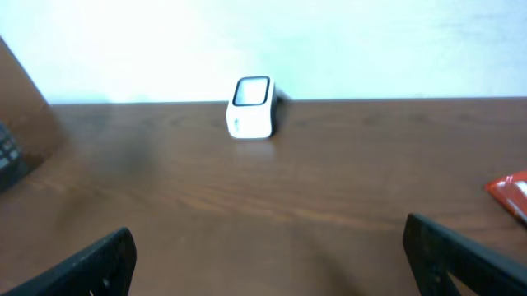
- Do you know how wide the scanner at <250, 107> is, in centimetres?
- 9.2 centimetres.
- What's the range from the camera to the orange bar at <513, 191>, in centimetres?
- 31.3 centimetres.
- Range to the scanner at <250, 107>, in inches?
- 19.8 inches.
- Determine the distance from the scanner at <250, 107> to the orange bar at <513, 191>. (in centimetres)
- 39.1 centimetres.
